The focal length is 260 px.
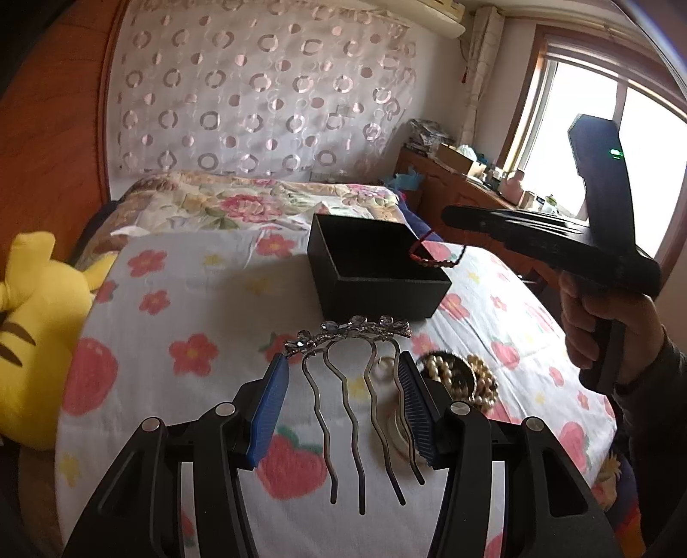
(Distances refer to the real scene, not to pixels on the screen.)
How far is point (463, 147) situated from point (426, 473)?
1991 mm

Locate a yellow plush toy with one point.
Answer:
[30,344]

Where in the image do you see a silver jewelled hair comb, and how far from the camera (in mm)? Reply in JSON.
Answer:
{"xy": [358, 328], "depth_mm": 127}

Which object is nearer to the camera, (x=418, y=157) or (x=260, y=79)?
(x=260, y=79)

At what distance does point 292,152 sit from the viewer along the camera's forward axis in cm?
181.0

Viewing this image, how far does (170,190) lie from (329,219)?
97.4 centimetres

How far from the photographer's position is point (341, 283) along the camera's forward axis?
0.219m

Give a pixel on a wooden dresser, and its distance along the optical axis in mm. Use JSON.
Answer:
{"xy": [464, 189], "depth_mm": 1536}

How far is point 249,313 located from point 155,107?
2000mm

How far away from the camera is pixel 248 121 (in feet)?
4.986

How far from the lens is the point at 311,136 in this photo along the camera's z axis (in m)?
1.767

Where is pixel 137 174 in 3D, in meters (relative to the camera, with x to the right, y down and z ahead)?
(-1.553, -0.892, 1.395)

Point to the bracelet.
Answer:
(434, 258)

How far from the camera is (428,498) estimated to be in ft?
0.466

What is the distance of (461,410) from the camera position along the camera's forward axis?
74 mm

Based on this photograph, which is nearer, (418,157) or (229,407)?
(229,407)

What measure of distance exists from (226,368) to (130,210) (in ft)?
3.121

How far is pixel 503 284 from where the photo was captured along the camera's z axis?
419mm

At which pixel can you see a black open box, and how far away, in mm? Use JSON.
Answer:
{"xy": [378, 271], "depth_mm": 338}

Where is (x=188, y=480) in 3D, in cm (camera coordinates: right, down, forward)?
(-10.2, 12.4, 11.8)

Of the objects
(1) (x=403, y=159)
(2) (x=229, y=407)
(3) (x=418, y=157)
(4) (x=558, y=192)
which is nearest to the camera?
(2) (x=229, y=407)

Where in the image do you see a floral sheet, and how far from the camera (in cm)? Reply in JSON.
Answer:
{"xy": [193, 301], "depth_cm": 23.2}

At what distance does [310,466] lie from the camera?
15.0cm
